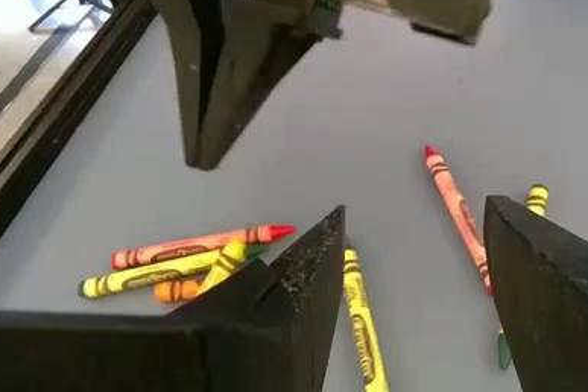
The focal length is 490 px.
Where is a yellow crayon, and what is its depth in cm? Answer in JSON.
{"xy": [237, 251], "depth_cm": 23.7}
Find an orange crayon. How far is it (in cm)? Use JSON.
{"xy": [456, 205], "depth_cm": 24.4}
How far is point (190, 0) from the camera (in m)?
0.174
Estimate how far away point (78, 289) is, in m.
0.241
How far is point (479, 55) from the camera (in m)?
0.329
